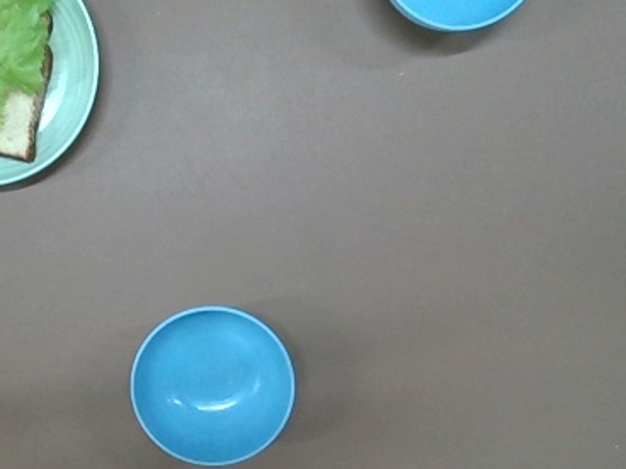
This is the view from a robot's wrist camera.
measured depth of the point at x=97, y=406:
56.4 centimeters.
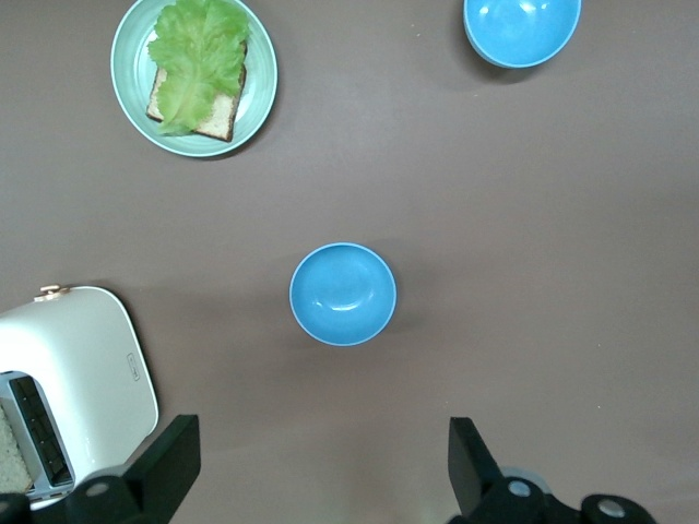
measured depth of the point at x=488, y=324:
60.2 centimeters.
